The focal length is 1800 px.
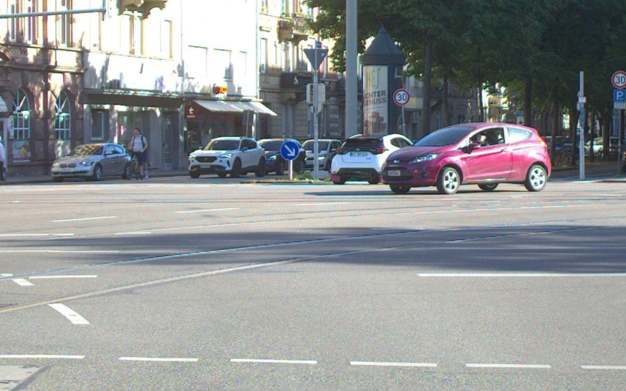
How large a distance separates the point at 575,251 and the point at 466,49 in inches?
2157

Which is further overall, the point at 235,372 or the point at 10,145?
the point at 10,145

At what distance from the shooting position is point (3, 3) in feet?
228

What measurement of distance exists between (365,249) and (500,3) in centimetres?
4900

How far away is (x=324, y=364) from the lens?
1090 centimetres

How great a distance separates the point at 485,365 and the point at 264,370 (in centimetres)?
144

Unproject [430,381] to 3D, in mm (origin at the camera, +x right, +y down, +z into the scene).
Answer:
(674, 1068, 10379)

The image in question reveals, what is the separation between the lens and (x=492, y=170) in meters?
36.9

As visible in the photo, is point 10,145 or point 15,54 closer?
point 10,145

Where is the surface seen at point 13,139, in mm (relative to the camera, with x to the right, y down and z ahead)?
(-10804, -2005, 65065)

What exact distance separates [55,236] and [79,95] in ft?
178

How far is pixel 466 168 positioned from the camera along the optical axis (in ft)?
120

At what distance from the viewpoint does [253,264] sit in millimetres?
18028

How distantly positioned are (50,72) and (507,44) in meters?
18.8

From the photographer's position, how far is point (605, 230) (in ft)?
77.2

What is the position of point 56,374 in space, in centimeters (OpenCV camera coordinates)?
(-144, 100, 1018)

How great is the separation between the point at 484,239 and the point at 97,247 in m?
4.73

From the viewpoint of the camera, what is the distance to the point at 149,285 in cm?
1544

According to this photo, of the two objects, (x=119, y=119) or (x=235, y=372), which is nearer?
(x=235, y=372)

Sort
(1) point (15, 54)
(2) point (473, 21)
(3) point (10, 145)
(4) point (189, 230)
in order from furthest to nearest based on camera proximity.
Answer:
(2) point (473, 21)
(1) point (15, 54)
(3) point (10, 145)
(4) point (189, 230)

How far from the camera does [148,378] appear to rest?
10300mm

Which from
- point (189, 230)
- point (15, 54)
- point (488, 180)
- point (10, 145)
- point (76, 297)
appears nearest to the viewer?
point (76, 297)

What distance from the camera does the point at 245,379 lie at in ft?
33.6
